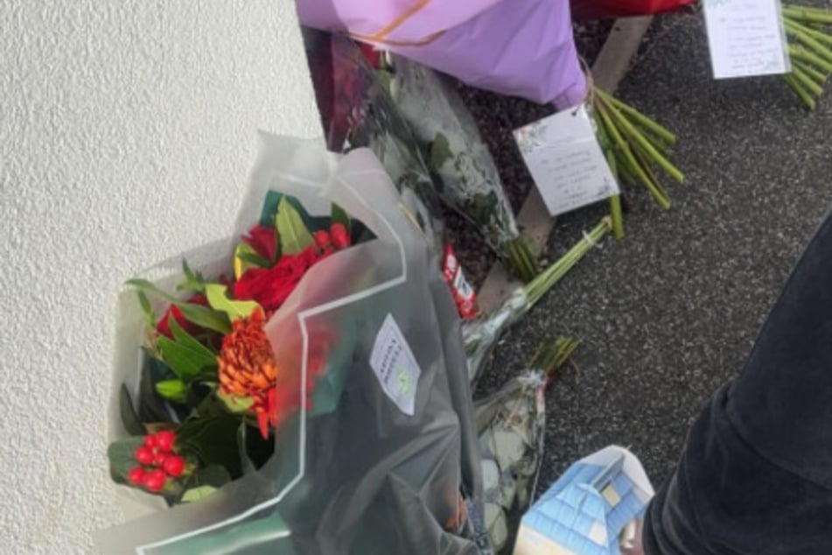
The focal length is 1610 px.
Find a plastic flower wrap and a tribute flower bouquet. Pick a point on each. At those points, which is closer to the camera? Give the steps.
Plastic flower wrap: pixel (460, 159), depth ≈ 180.5 cm
Tribute flower bouquet: pixel (221, 360), depth ≈ 126.9 cm
Depths: 126.9 < 180.5
Closer: tribute flower bouquet
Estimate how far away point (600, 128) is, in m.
1.91
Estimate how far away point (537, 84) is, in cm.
180.1
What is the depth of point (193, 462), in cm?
127.6
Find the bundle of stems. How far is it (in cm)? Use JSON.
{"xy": [523, 300], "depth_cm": 187.5}
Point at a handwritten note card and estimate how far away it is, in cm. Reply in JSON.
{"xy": [566, 160], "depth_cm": 190.7}
